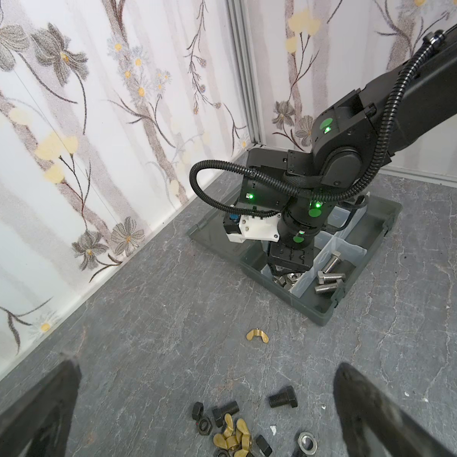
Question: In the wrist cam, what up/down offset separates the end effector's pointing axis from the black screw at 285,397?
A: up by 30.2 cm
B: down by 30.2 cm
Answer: B

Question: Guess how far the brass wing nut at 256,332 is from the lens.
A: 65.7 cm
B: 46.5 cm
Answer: B

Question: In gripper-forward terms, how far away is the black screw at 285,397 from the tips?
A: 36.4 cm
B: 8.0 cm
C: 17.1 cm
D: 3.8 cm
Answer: C

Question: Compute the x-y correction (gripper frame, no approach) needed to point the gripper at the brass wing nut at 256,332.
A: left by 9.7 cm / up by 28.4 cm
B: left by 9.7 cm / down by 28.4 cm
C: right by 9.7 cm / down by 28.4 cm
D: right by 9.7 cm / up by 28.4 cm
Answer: C

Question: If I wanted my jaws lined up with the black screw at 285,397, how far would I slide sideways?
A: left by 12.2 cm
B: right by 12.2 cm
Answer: B

